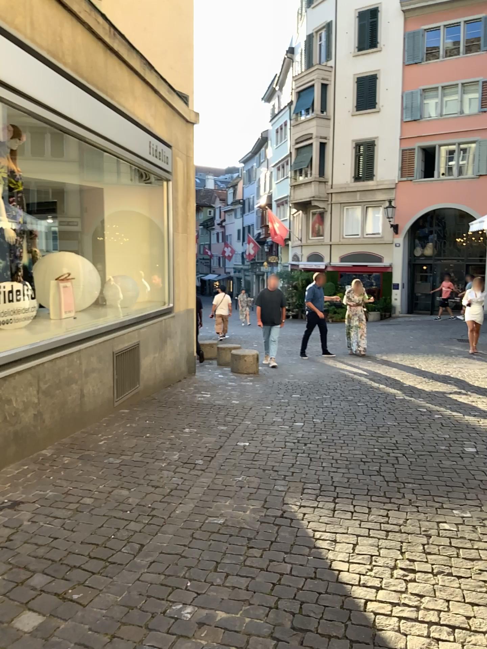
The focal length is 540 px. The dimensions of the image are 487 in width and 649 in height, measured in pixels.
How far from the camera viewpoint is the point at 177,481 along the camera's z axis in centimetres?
376

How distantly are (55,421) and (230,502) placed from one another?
1863 millimetres

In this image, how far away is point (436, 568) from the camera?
2656 millimetres

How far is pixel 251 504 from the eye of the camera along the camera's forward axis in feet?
11.2

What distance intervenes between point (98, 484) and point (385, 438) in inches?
101

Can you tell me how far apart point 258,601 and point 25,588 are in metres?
1.01

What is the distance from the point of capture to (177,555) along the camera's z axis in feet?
8.94

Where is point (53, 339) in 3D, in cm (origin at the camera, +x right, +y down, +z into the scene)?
(-156, 18, 446)

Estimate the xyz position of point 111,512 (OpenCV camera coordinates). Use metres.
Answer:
(-0.77, 1.15, 3.19)

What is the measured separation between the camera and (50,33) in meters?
4.34

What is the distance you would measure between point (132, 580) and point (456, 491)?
229 cm

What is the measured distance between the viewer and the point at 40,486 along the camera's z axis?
3492 mm

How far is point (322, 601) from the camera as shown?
2.35 meters

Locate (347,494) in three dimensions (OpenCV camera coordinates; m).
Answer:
(0.70, 1.18, 3.61)

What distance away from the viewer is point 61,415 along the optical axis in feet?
15.1

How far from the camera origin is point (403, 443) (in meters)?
4.70
